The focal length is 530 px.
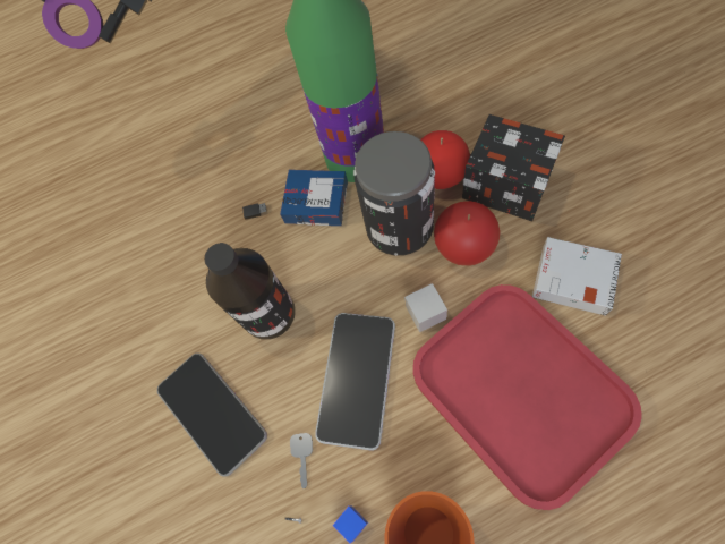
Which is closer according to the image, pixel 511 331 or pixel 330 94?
pixel 330 94

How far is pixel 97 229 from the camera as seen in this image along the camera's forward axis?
757mm

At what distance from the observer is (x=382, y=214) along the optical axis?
58.7 centimetres

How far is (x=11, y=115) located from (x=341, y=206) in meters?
0.59

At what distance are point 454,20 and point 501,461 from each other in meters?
0.65

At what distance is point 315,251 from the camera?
0.70 metres

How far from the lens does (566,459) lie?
1.869 feet

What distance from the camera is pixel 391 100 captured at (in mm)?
787

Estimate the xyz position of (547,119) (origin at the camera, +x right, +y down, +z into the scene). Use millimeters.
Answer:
(259, -213, 743)

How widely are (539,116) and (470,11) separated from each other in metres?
0.23

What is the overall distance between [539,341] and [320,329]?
26.4 centimetres

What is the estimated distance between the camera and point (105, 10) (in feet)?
3.07

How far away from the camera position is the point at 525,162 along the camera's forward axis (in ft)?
2.07

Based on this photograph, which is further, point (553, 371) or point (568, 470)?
point (553, 371)

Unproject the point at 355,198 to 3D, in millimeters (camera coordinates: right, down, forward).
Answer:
(-10, -100, 728)

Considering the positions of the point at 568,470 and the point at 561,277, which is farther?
the point at 561,277

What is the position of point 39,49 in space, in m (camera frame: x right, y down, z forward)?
(-0.558, -0.384, 0.916)

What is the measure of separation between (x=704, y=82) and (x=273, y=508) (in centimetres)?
79.2

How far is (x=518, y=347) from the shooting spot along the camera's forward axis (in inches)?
24.48

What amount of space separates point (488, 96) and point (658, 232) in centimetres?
29.7

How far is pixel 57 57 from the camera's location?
35.55 inches
